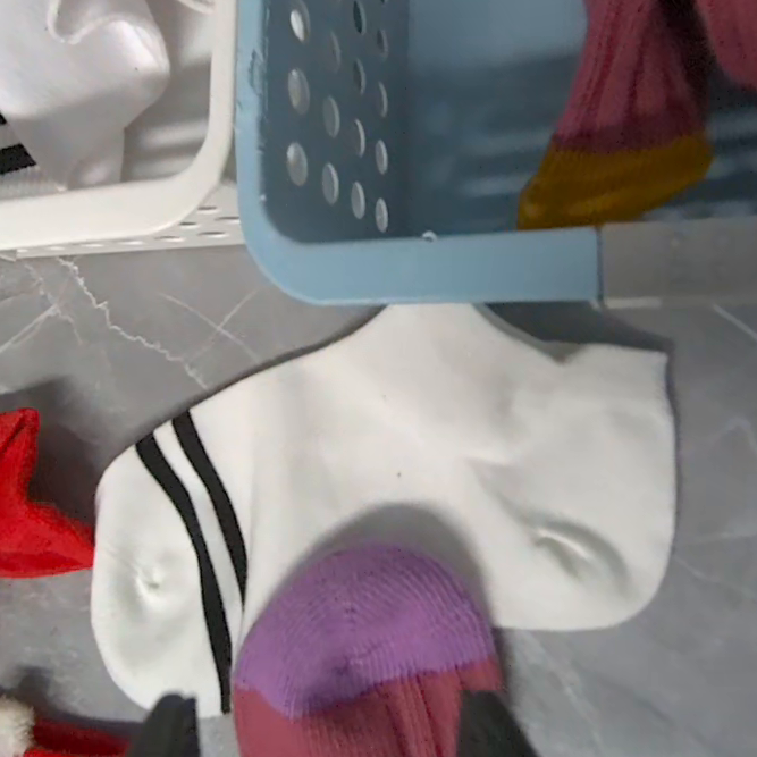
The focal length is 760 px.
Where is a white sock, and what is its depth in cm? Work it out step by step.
Pixel: (463, 443)
Opposite edges: (95, 556), (674, 428)
Size in the image = sqrt((674 - 95)^2 + (556 - 428)^2) = 593 px
Actual size ≈ 16.8 cm
Distance from the camera = focal length * actual size / size in the image = 760 * 16.8 / 593 = 21.5 cm
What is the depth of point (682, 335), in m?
0.194
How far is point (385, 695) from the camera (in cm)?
20.3
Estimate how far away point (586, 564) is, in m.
0.191
